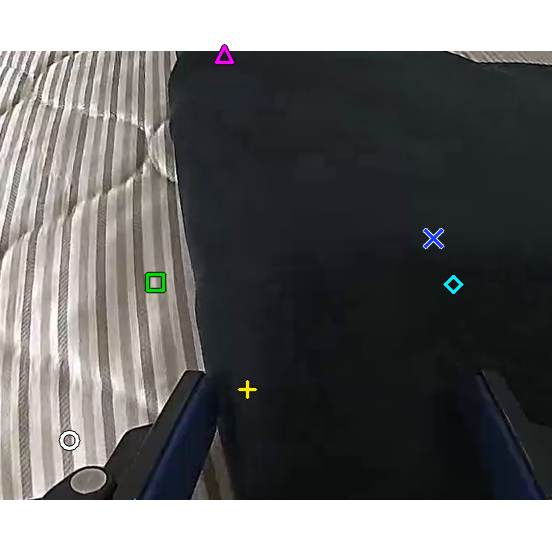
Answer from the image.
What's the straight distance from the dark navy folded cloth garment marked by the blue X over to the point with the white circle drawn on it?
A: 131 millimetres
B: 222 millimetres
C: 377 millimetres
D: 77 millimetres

A

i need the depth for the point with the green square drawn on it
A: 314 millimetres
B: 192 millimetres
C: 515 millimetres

B

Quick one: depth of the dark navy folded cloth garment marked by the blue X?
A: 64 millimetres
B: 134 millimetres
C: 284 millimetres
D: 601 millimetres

B

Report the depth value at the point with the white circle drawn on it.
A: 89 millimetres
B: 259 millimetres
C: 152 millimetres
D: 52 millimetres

C

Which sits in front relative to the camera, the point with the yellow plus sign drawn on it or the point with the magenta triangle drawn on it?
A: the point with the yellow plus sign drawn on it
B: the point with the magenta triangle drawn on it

A

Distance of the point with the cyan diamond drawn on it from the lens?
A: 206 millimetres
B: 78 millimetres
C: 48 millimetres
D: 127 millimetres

D

